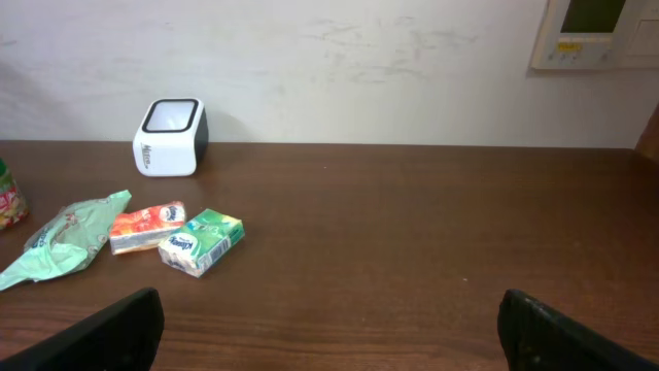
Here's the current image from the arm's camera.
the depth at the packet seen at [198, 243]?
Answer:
around 332 millimeters
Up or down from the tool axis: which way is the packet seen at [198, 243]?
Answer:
down
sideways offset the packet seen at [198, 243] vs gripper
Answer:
129 millimeters to the left
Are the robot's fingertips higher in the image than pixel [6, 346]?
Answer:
yes
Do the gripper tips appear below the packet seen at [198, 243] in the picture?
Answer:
yes
